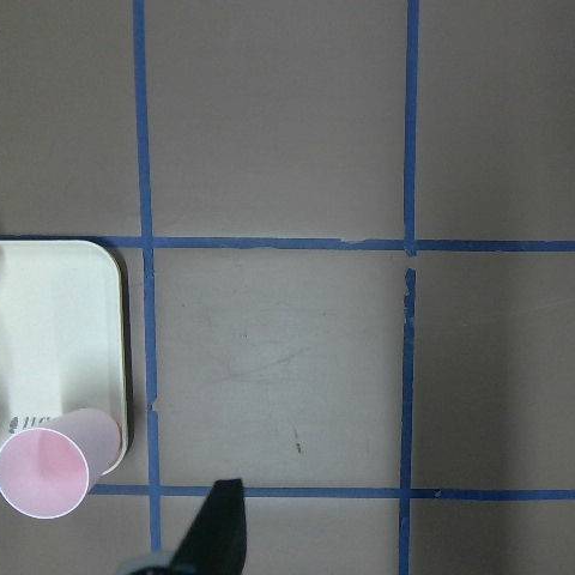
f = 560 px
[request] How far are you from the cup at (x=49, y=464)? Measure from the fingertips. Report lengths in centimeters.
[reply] 43.8
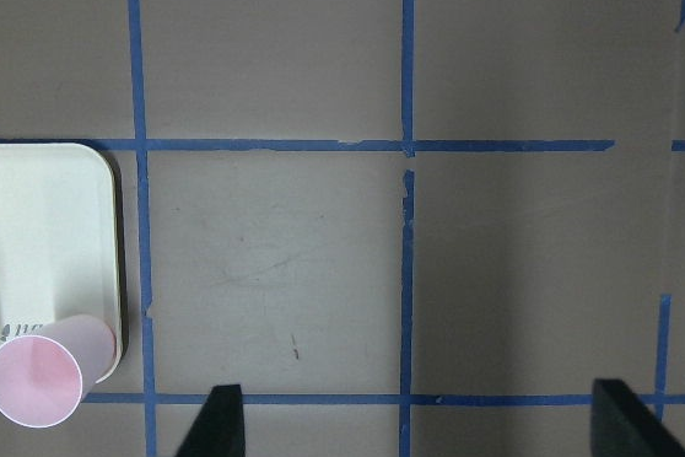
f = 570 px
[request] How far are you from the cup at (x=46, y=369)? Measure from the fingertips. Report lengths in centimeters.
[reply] 44.1
